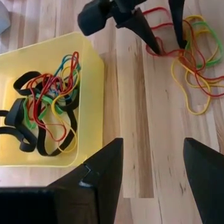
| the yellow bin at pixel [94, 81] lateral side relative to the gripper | left |
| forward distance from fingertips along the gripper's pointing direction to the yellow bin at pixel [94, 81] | 19.4 centimeters |
